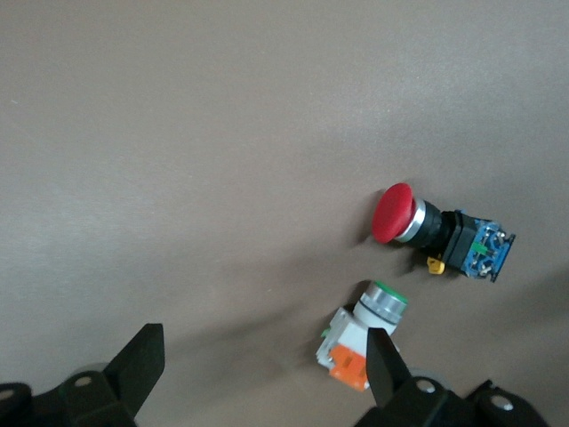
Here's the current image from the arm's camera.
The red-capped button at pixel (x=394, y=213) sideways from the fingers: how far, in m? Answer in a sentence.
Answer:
Measured left/right from the fingertips, the red-capped button at pixel (x=394, y=213) sits 0.072 m right.
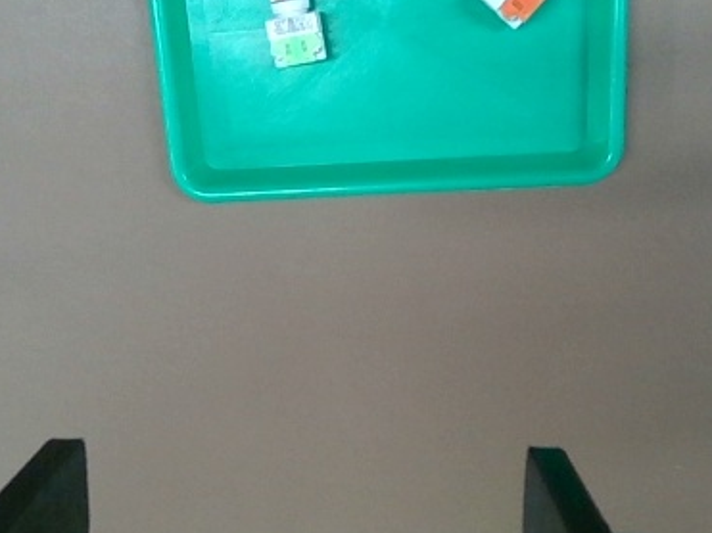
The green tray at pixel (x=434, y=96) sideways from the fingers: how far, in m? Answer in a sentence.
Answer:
Measured left/right from the fingertips, the green tray at pixel (x=434, y=96) sits 0.071 m right.
